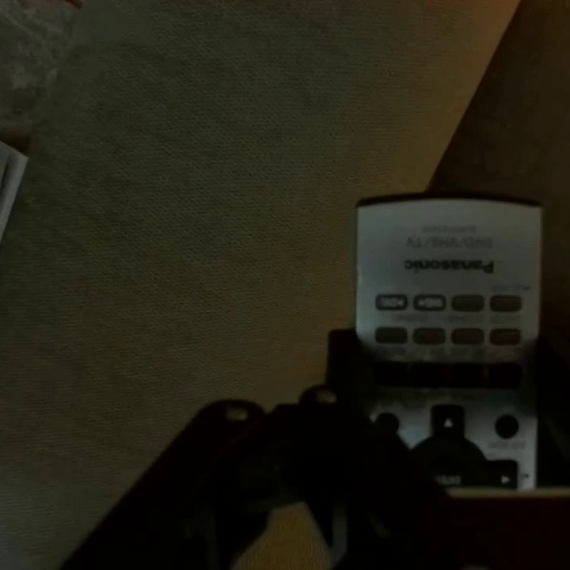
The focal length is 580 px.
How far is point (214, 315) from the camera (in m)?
0.411
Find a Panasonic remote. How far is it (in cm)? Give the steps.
Location: (448, 302)
Opposite edges: (360, 339), (535, 342)
Size in the image = sqrt((535 - 360)**2 + (342 - 339)**2) = 175 px
Physical size ~ 4.8 cm
Distance from the camera = focal length * physical size / size in the image = 580 * 4.8 / 175 = 15.9 cm
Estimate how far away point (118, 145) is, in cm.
38.5
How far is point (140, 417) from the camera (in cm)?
41.9
